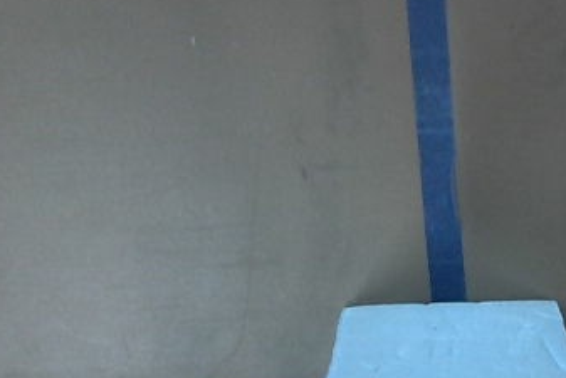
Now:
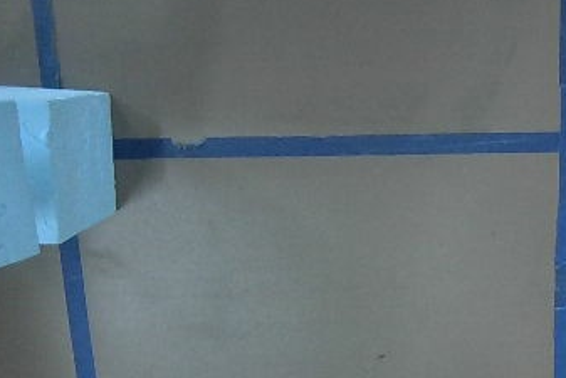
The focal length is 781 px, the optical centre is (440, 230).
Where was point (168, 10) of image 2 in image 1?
out of view
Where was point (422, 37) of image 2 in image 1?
[197, 245]
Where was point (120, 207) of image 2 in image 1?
out of view
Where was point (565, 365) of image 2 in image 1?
out of view
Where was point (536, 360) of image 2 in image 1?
out of view
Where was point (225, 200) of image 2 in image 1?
out of view
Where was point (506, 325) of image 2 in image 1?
out of view
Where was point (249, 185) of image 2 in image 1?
out of view
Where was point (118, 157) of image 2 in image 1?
out of view
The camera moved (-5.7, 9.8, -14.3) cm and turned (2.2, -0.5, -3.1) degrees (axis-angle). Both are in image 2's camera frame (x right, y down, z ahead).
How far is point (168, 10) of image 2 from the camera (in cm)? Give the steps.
Same point in image 1: out of view, so can't triangulate
Depth: about 35.8 cm
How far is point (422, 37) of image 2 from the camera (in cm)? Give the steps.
Same point in image 1: (197, 245)
Lens distortion: small
Without the rotation = (197, 245) rotated by (-2.2, 0.5, 3.1) degrees = (203, 262)
Disparity in y = 262 - 37 = 225 px
Pixels from centre = 262 - 230 = 32 px
Depth = (focal length * move down - pixels from centre * move ahead) / disparity = (781 * 9.8 - 32 * (-14.3)) / 225 = (7653.8 - (-457.6)) / 225 = 8111.4 / 225 = 36.1 cm
